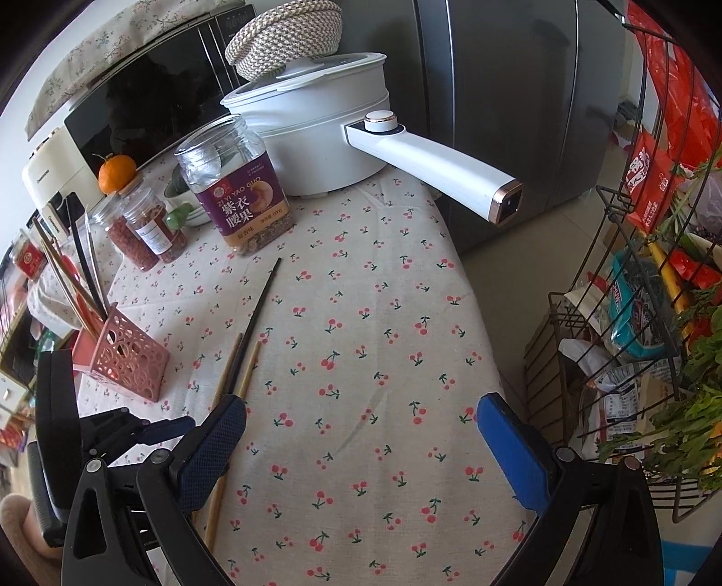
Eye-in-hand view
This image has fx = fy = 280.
### Depth-wise, point (452, 133) or point (369, 345): which comes first?
A: point (452, 133)
B: point (369, 345)
B

### Tell me which of point (173, 245) and point (564, 171) sits nearer to the lens.
A: point (564, 171)
B: point (173, 245)
B

### Distance, point (569, 184) to point (338, 442)?
A: 51.6 inches
B: 36.5 inches
C: 18.2 inches
D: 25.8 inches
B

### How do point (240, 371) and point (569, 184) compare, which is closer to the camera?
A: point (569, 184)
B: point (240, 371)
B

### how far away is point (338, 442) from the camera in this shot
A: 16.8 inches
B: 7.8 inches
B

### Can you measure point (173, 245) to point (564, 171)?
A: 58.1 inches
B: 23.1 inches
C: 14.6 inches
D: 36.6 inches
D

### Length of the straight line joining point (240, 371) and point (452, 133)?
A: 34.3 inches
B: 8.7 inches
C: 4.4 inches
D: 17.3 inches
D

